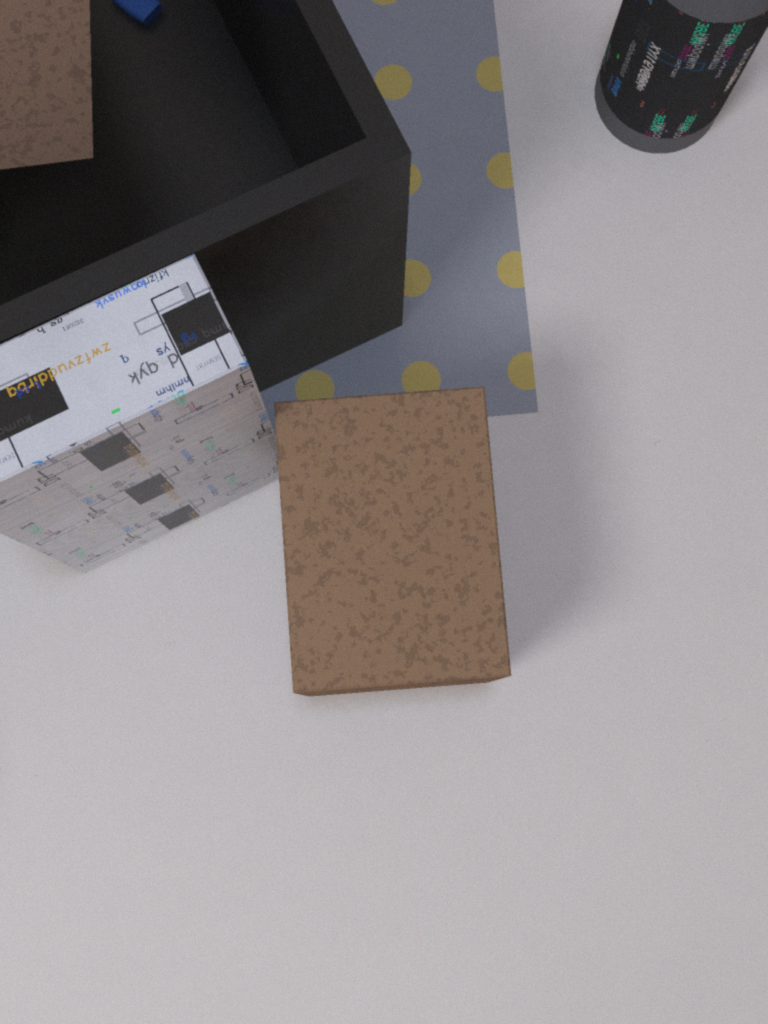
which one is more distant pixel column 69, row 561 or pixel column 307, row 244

pixel column 69, row 561

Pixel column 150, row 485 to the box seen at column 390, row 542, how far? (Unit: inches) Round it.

3 inches

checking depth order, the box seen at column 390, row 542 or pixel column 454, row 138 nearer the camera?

the box seen at column 390, row 542

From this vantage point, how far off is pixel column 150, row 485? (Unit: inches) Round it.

17 inches

